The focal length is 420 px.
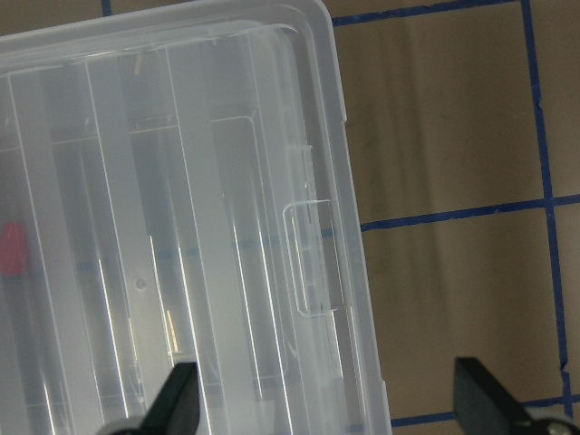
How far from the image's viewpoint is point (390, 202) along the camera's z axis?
492 mm

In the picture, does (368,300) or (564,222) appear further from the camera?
(564,222)

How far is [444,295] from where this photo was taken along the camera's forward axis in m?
0.499

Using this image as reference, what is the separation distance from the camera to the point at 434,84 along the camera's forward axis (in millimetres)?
483

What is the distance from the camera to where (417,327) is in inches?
19.74

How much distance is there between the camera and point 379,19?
47.9 cm

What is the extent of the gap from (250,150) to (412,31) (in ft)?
0.772

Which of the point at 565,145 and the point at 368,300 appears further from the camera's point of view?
the point at 565,145

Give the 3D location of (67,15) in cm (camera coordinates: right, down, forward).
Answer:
(-25.8, -23.2, 48.2)

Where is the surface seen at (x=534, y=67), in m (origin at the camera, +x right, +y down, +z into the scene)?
(0.277, -0.172, 0.480)

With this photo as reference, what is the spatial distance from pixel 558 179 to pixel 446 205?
0.133 m

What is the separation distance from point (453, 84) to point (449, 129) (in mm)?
51

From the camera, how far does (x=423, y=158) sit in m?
0.488

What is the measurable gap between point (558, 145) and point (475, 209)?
120mm

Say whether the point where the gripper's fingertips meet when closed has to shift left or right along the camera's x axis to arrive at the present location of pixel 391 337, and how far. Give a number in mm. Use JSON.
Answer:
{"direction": "right", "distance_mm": 106}

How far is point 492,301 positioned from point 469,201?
0.399 feet

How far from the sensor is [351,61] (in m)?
0.482

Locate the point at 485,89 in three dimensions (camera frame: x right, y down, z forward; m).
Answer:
(0.222, -0.147, 0.483)

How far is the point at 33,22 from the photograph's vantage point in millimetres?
483

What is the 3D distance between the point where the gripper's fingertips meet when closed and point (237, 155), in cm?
30.7

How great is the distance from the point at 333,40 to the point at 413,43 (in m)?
0.212

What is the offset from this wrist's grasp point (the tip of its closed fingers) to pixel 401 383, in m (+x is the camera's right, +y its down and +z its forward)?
(0.120, 0.142, 0.346)

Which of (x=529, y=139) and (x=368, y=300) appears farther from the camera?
(x=529, y=139)

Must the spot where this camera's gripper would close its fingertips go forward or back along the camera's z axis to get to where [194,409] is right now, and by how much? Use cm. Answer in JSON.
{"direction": "back", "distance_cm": 2.0}

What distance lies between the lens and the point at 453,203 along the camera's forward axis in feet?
1.612
